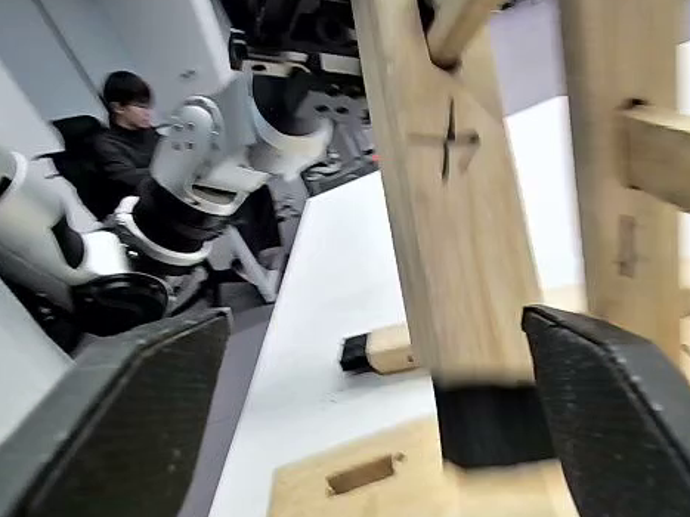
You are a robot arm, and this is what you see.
How much distance lies between the surface at (124, 482) and the surface at (460, 86), point to point? Answer: Around 0.137 meters
How much distance lies between the surface at (164, 386) and the surface at (475, 157), point to point? Answer: Around 0.110 meters
How much distance lies between the surface at (321, 93) and the surface at (136, 266), point to point? Answer: Around 0.218 meters
Estimate the distance between the camera and the surface at (460, 86). Answer: Around 0.145 meters
Does the surface at (507, 256) lie beyond 0.091 meters of the camera? Answer yes or no. Answer: Yes
Would the surface at (164, 386) be farther from the viewpoint than the surface at (136, 266)? Answer yes or no. Answer: No
